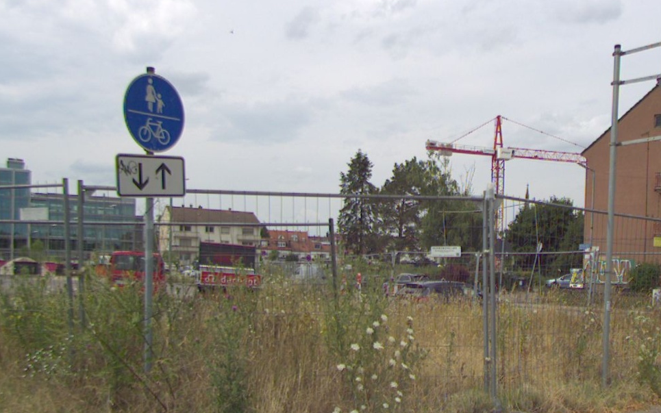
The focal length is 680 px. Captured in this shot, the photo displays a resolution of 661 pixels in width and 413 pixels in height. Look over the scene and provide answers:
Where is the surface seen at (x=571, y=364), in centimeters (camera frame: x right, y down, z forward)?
(264, 165, 711)

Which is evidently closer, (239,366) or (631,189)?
(239,366)

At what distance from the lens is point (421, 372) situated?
5422 millimetres

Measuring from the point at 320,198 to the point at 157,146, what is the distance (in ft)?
4.56

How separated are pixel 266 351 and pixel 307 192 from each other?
1.33m

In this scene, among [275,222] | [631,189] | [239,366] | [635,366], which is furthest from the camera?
[631,189]

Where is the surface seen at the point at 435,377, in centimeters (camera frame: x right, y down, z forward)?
(100, 155, 624)

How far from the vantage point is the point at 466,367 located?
6.02 metres

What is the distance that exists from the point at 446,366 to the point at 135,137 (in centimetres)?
338

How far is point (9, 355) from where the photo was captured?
7.00 meters

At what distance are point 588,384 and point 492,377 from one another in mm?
1227

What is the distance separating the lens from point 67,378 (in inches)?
223

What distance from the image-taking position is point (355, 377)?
20.0 ft

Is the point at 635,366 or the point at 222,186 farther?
the point at 635,366

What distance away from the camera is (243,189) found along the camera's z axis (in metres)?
5.87

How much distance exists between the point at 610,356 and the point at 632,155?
39149mm

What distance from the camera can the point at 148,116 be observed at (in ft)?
19.0

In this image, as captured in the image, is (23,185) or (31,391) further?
(23,185)

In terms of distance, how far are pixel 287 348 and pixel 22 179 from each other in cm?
255

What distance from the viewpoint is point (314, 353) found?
5.93 metres

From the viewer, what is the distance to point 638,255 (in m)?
41.2

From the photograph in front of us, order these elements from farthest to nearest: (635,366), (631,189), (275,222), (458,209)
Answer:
(458,209)
(631,189)
(635,366)
(275,222)

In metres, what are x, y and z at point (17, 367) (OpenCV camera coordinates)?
(-2.88, 1.45, 6.50)
